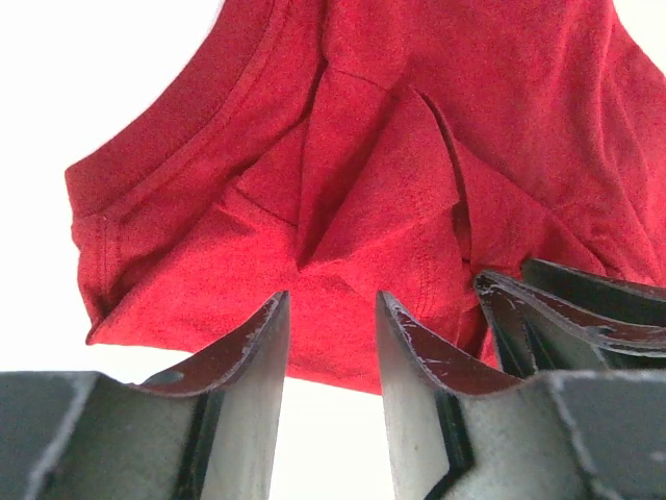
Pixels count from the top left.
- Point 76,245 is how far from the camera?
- Approximately 0.159 meters.
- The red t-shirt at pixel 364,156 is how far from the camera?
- Approximately 0.181 meters.
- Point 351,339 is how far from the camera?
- Approximately 0.215 meters.
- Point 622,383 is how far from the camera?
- Approximately 0.032 meters.
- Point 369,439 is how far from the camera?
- Approximately 0.250 meters.
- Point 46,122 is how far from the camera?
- Approximately 0.148 meters.
